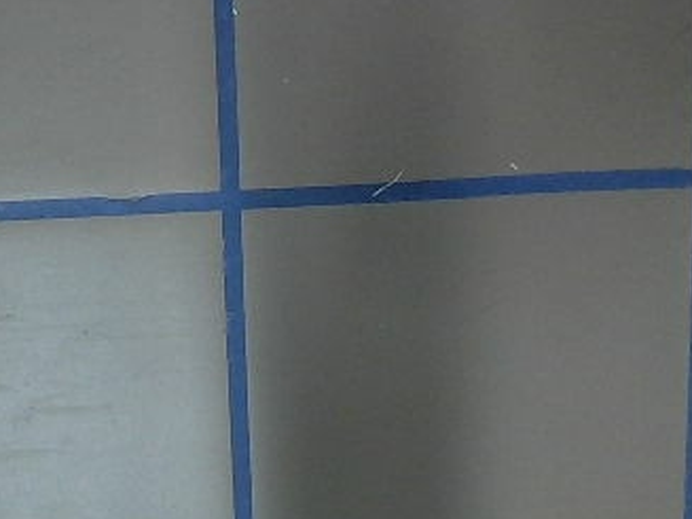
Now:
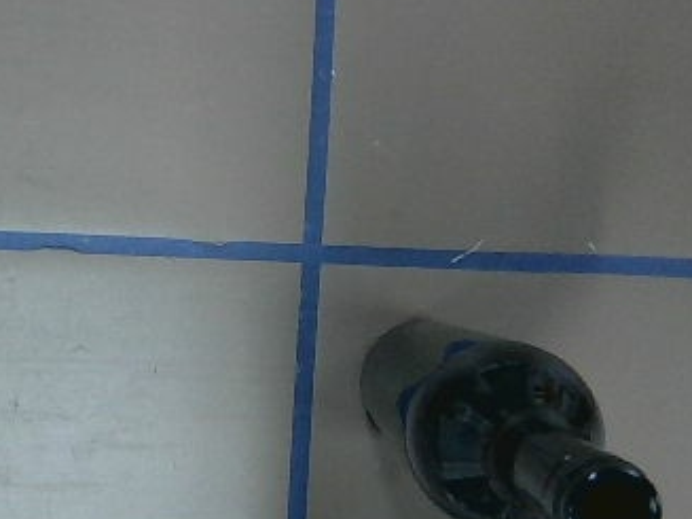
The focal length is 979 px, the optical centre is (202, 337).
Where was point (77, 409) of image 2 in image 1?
[11, 378]
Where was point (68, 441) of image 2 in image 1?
[6, 411]
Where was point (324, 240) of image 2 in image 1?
[242, 185]
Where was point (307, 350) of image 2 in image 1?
[236, 298]
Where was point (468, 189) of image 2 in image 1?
[384, 119]
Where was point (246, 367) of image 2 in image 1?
[176, 320]
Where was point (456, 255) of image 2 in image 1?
[376, 188]
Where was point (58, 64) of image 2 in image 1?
out of view
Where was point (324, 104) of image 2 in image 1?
[229, 45]
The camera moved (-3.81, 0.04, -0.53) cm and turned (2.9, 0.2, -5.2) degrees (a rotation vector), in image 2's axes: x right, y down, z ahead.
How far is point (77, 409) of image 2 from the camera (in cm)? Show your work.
Match in image 1: (11, 378)
Lens distortion: small
Without the rotation = (11, 378) rotated by (-2.9, -0.2, 5.2) degrees = (2, 410)
Parallax in x = 2 - 77 = -75 px
Pixels from centre = 2 - 202 = -200 px
Depth = (focal length · move right - pixels from centre · move ahead) / parallax = (979 · (-3.81) - (-200) · (-0.53)) / (-75) = (-3729.99 - 106) / (-75) = -3835.99 / (-75) = 51.1 cm
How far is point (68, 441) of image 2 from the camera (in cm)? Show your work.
Match in image 1: (6, 411)
Lens distortion: small
Without the rotation = (6, 411) rotated by (-2.9, -0.2, 5.2) degrees = (-7, 443)
Parallax in x = -7 - 68 = -75 px
Pixels from centre = -7 - 202 = -209 px
Depth = (focal length · move right - pixels from centre · move ahead) / parallax = (979 · (-3.81) - (-209) · (-0.53)) / (-75) = (-3729.99 - 110.77) / (-75) = -3840.76 / (-75) = 51.2 cm
